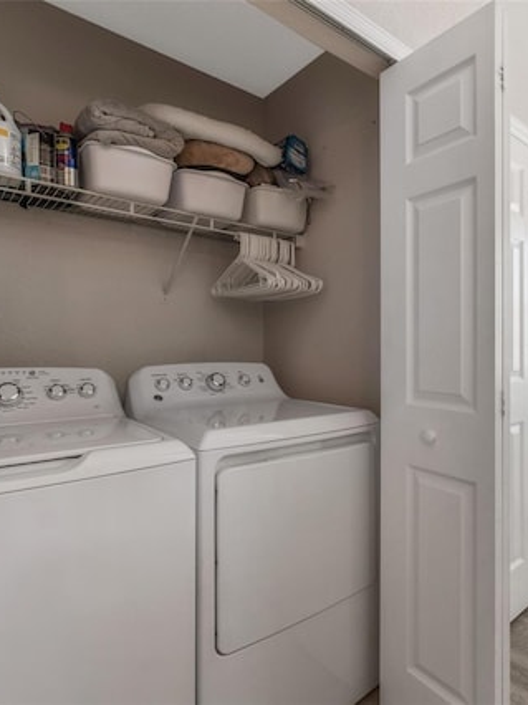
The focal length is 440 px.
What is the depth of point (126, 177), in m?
1.46
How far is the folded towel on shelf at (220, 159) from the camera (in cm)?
165.9
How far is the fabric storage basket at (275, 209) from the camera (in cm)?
183.8
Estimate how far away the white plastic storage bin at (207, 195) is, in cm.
168.4
